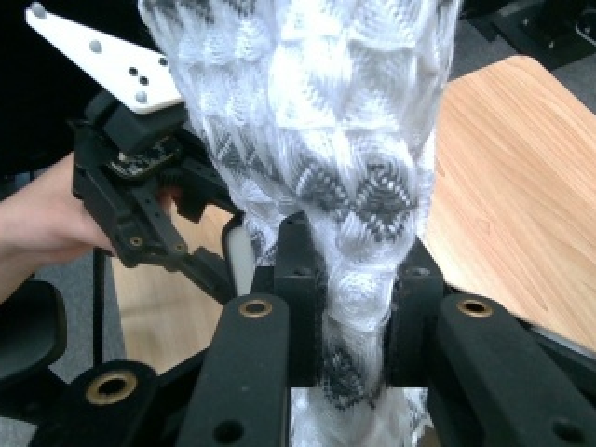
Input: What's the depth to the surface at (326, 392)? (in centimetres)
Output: 8.5 centimetres, roughly.
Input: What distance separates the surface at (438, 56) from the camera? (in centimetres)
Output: Its depth is about 6.6 centimetres.
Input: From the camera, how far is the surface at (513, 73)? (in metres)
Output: Somewhere near 0.514 metres.
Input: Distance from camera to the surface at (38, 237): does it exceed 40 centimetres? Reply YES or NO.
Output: NO
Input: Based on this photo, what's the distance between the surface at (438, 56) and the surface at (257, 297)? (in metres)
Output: Roughly 0.052 metres in a straight line.
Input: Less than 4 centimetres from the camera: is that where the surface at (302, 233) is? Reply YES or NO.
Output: NO
